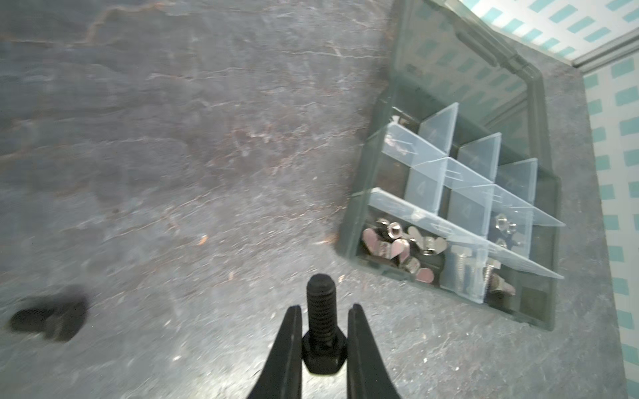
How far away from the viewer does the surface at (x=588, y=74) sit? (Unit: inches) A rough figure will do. Looks like 20 in.
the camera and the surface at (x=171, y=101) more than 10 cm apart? Yes.
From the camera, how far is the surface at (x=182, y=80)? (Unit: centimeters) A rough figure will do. The surface at (x=182, y=80) sits about 21 cm away.
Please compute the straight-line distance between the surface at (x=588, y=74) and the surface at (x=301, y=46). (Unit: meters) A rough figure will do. It comes to 0.69 m.
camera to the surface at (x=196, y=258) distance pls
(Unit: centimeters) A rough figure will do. 20 cm.
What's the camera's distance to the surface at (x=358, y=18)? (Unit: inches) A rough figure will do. Roughly 11 in.
